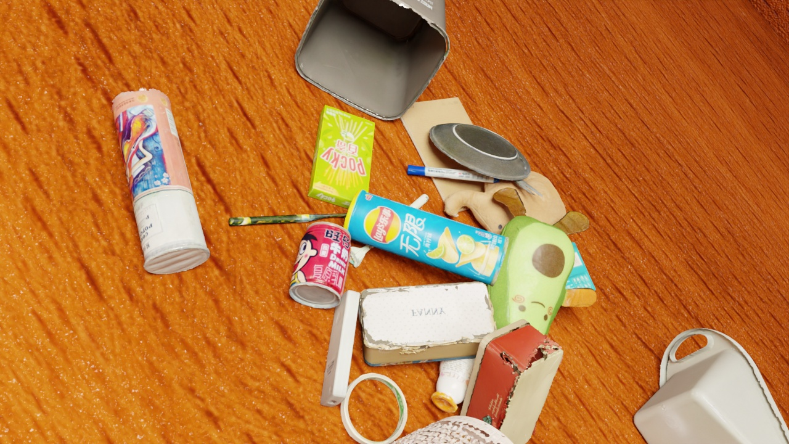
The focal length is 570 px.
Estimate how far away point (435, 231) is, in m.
0.72
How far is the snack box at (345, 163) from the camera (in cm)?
83.9
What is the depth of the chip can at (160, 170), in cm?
66.5
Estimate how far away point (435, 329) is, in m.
0.69
